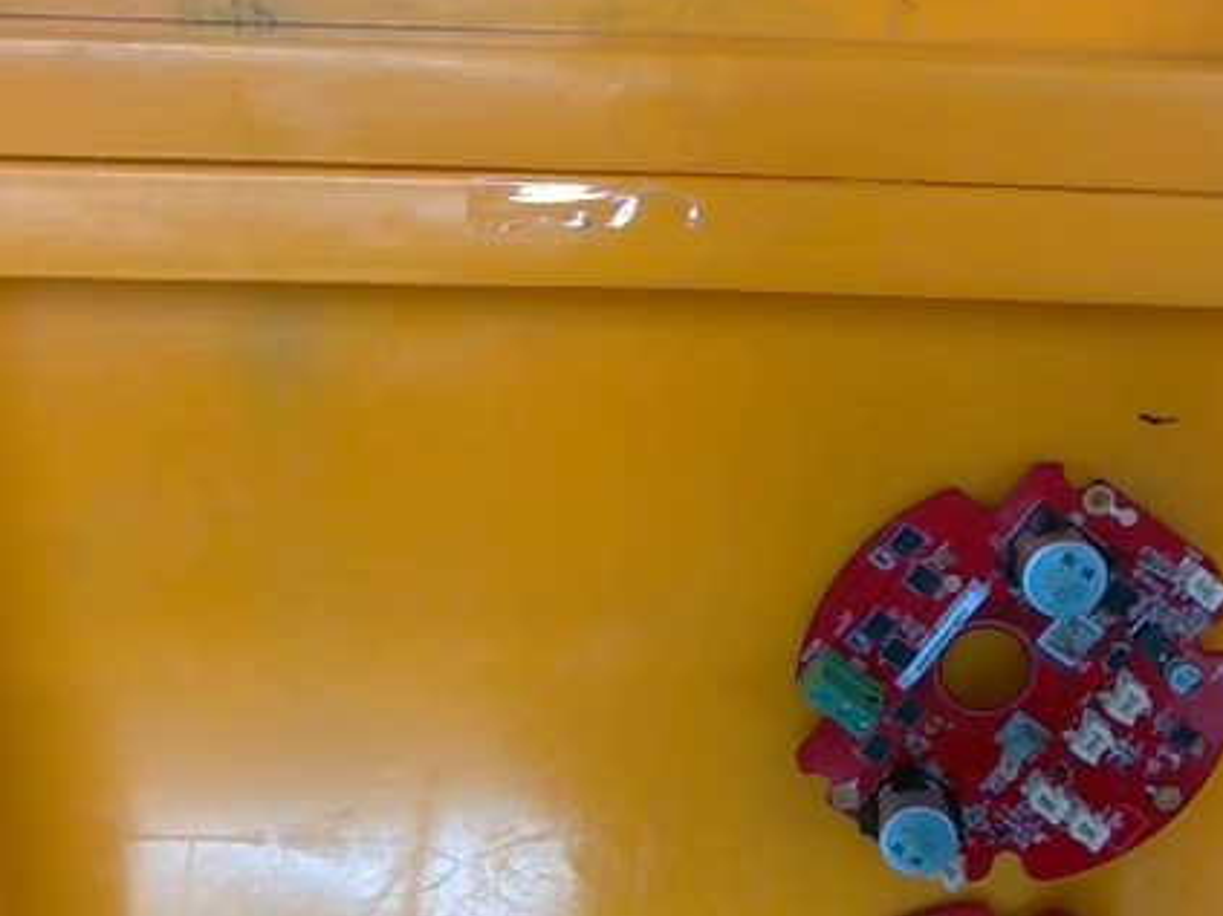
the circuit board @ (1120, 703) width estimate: 9 centimeters
